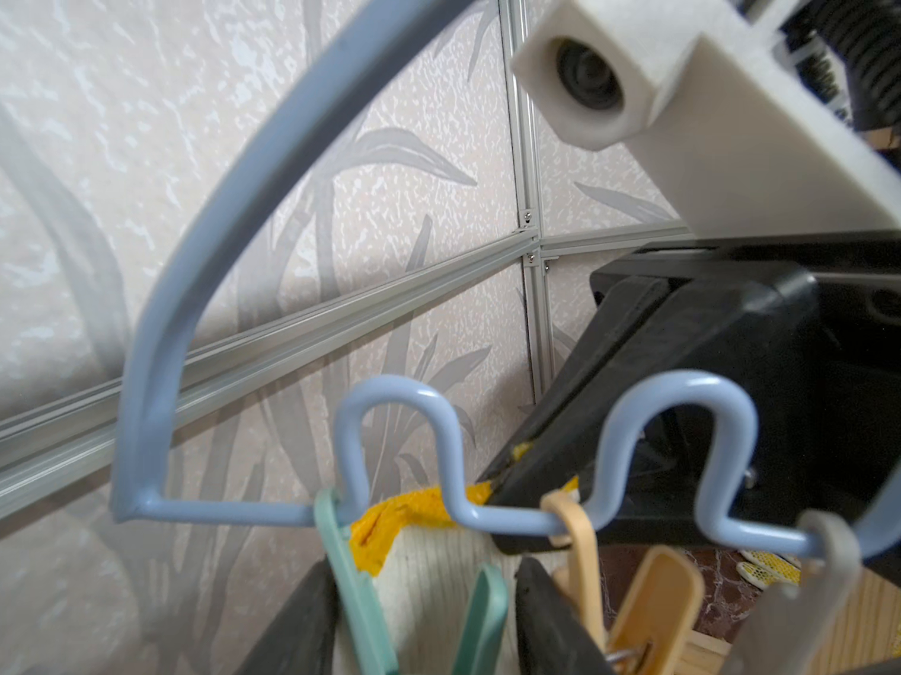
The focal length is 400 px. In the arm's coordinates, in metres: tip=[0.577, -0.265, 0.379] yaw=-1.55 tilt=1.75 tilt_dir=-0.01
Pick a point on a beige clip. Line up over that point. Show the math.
Beige clip: pixel (579, 581)
Going straight down, the gripper lands at: (429, 594)
Offset right in the picture ≈ 0.033 m
Offset up in the picture ≈ -0.013 m, ignoring height (the point only appears above the landing spot because of the viewpoint)
Picture right, in the arm's axes = (cos(yaw), sin(yaw)) = (cos(-1.55), sin(-1.55)) = (0.021, -1.000)
Picture up, in the arm's axes = (-sin(yaw), cos(yaw)) = (1.000, 0.021)
Move = offset right × picture right + offset up × picture up = 0.033 × (0.021, -1.000) + (-0.013) × (1.000, 0.021) = (-0.012, -0.033) m
Target = tip + move = (0.577, -0.265) + (-0.012, -0.033) = (0.565, -0.298) m
Distance to move = √((-0.012)² + (-0.033)²) = 0.035 m
Lined up already (within 0.02 m)? 0.035 ≥ 0.02, so no
